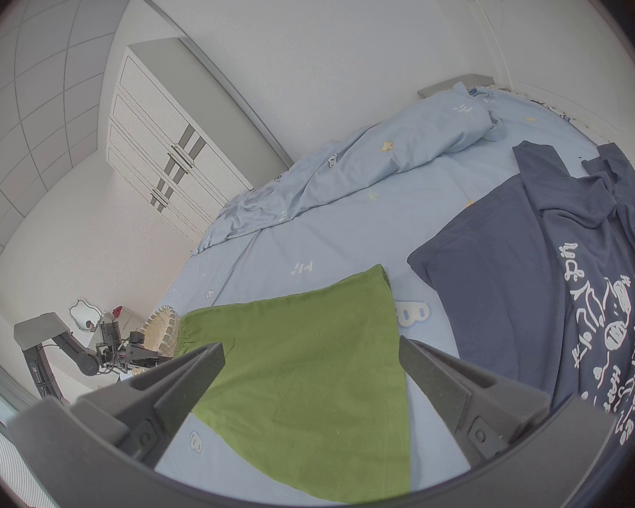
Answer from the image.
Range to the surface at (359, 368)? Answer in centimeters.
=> The depth is 19.3cm.
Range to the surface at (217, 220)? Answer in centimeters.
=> The depth is 103.7cm.
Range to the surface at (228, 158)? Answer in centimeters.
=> The depth is 113.1cm.
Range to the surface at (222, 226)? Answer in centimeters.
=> The depth is 89.1cm.
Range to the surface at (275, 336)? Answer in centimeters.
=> The depth is 28.2cm.
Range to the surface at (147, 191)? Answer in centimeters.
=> The depth is 161.9cm.
